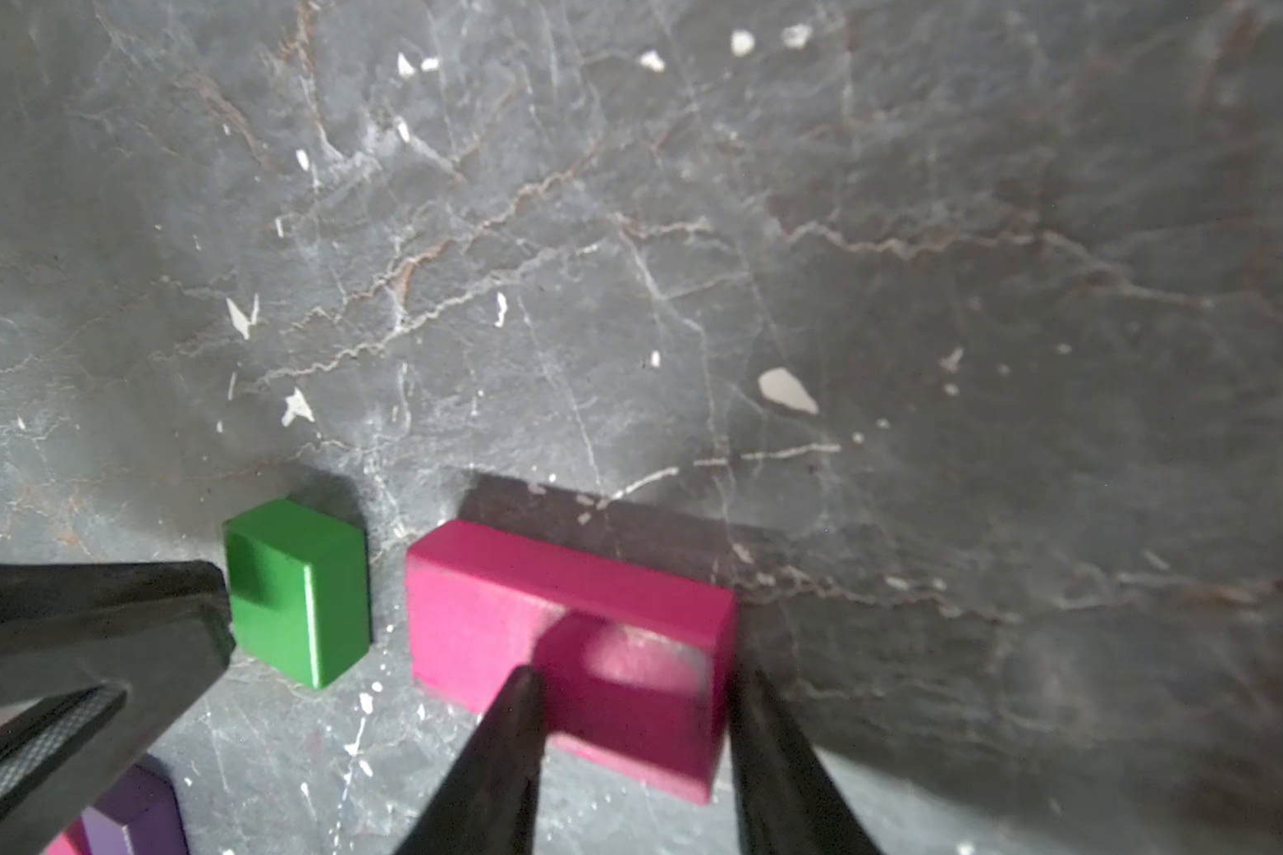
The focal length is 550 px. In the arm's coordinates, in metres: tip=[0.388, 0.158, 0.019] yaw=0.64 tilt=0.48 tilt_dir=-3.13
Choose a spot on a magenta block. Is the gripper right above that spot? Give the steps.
Magenta block: pixel (565, 614)
Going straight down, the gripper lands at: (650, 690)
Gap right in the image ~ -0.012 m
Gap up in the image ~ 0.014 m
Image right, in the arm's axes = (cos(yaw), sin(yaw)) = (cos(0.64), sin(0.64)) = (0.802, 0.597)
Image up, in the arm's axes = (-sin(yaw), cos(yaw)) = (-0.597, 0.802)
Move = gap right * image right + gap up * image up = -0.012 * (0.802, 0.597) + 0.014 * (-0.597, 0.802) = (-0.018, 0.004) m
New position = tip + move = (0.388, 0.158) + (-0.018, 0.004) = (0.370, 0.162) m
Length of the move = sqrt((-0.018)**2 + 0.004**2) = 0.018 m
Lined up (within 0.02 m)? 0.018 < 0.02, so yes
